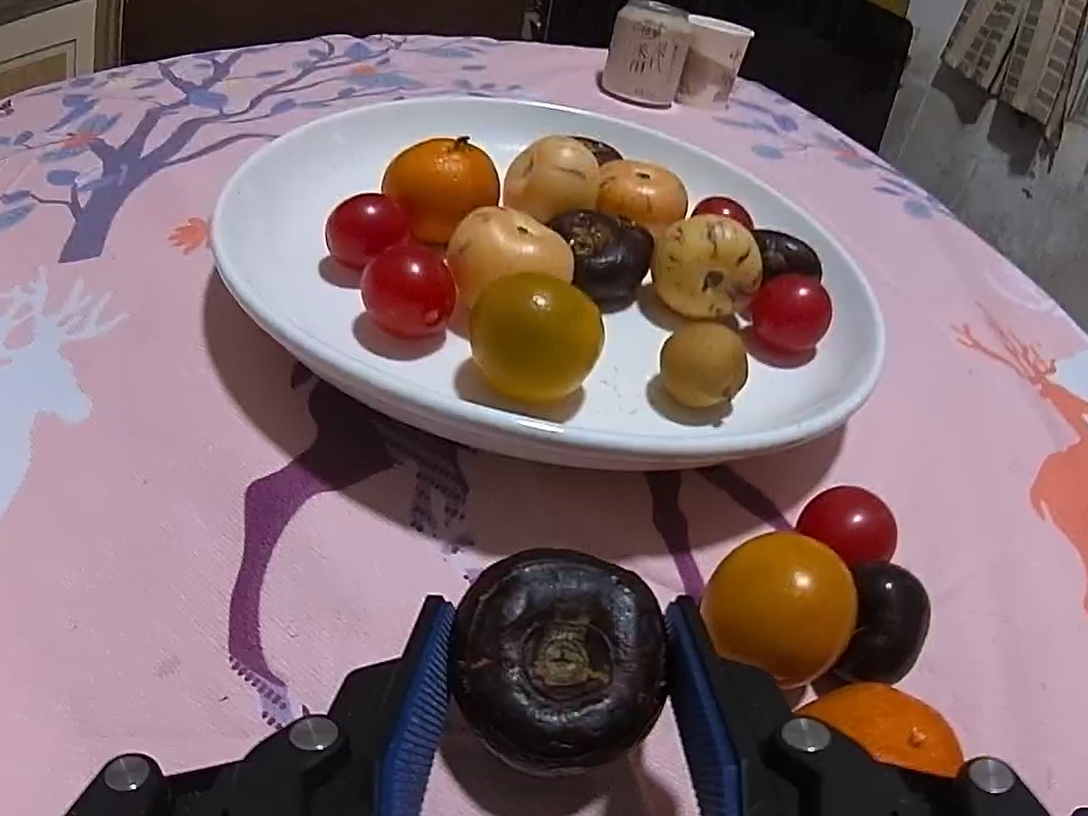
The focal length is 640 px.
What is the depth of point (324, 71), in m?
0.41
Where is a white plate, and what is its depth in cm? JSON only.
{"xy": [282, 193], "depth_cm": 21.9}
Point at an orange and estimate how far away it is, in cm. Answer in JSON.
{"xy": [782, 605], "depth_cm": 12.6}
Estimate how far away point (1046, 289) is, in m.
1.17
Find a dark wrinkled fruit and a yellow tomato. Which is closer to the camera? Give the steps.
Dark wrinkled fruit: at (557, 637), depth ≈ 10.9 cm
Yellow tomato: at (535, 329), depth ≈ 16.3 cm
Depths: 10.9 < 16.3
Answer: dark wrinkled fruit
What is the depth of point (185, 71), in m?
0.39
